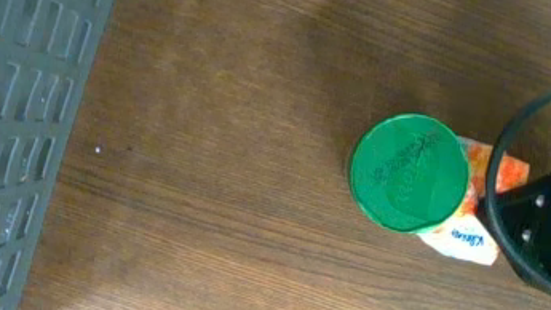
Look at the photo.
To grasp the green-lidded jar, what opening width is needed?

It measures about 6.5 cm.

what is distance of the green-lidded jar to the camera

Maybe 28.6 cm.

